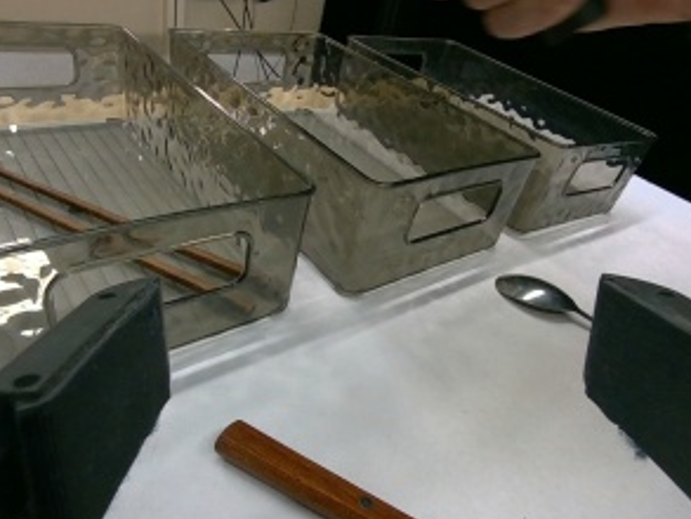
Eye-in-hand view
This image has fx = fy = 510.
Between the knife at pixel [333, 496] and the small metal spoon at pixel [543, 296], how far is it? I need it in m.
0.21 metres
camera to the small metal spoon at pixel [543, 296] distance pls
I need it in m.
0.34 metres
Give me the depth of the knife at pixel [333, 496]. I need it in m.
0.19 metres
